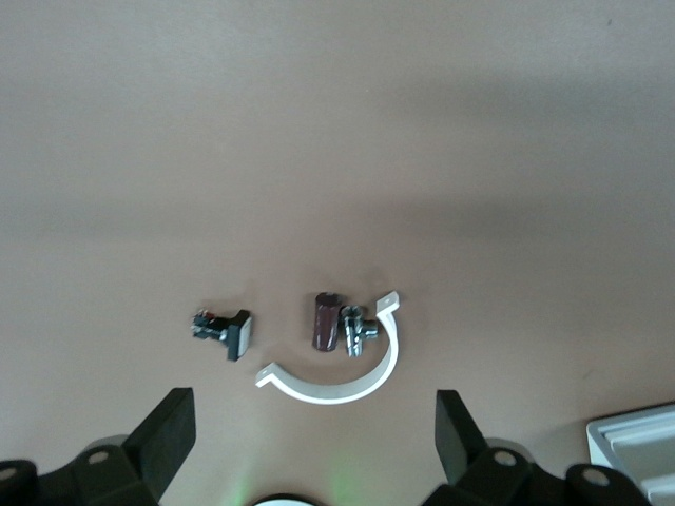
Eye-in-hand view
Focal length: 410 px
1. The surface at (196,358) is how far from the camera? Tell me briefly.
Roughly 49.4 cm from the viewpoint.
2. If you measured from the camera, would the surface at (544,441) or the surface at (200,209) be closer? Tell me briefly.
It's the surface at (200,209).
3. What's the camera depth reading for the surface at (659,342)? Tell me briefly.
The camera is 47.4 cm from the surface at (659,342).
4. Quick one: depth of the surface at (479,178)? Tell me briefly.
It's roughly 39.2 cm from the lens.
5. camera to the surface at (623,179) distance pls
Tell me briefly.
Maybe 39.0 cm.
